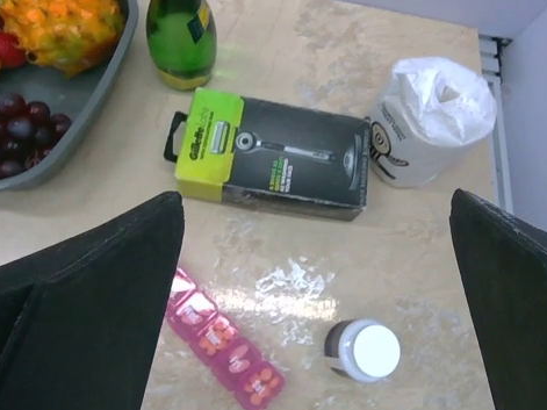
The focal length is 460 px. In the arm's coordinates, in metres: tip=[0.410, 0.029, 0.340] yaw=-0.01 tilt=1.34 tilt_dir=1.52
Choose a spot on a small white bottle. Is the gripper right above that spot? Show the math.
Small white bottle: pixel (361, 347)
Going straight down, the gripper lands at: (253, 313)
Offset right in the picture ≈ 0.081 m
Offset up in the picture ≈ -0.032 m
Picture right, in the arm's axes = (cos(yaw), sin(yaw)) = (cos(-0.01), sin(-0.01)) = (1.000, -0.010)
Picture up, in the arm's axes = (-sin(yaw), cos(yaw)) = (0.010, 1.000)
Move = offset right · picture right + offset up · picture up = 0.081 · (1.000, -0.010) + (-0.032) · (0.010, 1.000) = (0.081, -0.033) m
New position = tip + move = (0.410, 0.029) + (0.081, -0.033) = (0.491, -0.004) m
Length of the move = √(0.081² + (-0.033)²) = 0.087 m
Lined up (within 0.02 m)? 0.087 ≥ 0.02, so no
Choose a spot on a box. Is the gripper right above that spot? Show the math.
Box: pixel (268, 156)
Going straight down, the gripper lands at: (253, 313)
Offset right in the picture ≈ 0.001 m
Offset up in the picture ≈ 0.137 m
Picture right, in the arm's axes = (cos(yaw), sin(yaw)) = (cos(-0.01), sin(-0.01)) = (1.000, -0.010)
Picture up, in the arm's axes = (-sin(yaw), cos(yaw)) = (0.010, 1.000)
Move = offset right · picture right + offset up · picture up = 0.001 · (1.000, -0.010) + 0.137 · (0.010, 1.000) = (0.002, 0.137) m
New position = tip + move = (0.410, 0.029) + (0.002, 0.137) = (0.412, 0.166) m
Length of the move = √(0.002² + 0.137²) = 0.137 m
Lined up (within 0.02 m)? 0.137 ≥ 0.02, so no
